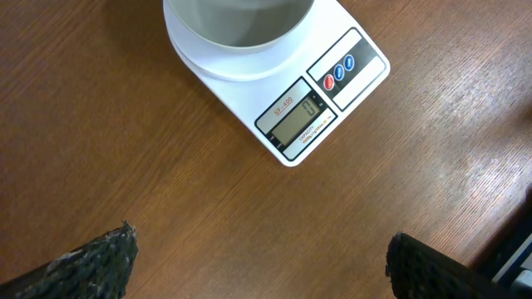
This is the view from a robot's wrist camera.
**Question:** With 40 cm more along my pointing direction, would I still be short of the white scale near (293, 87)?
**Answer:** No.

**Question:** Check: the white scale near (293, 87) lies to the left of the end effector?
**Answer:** No.

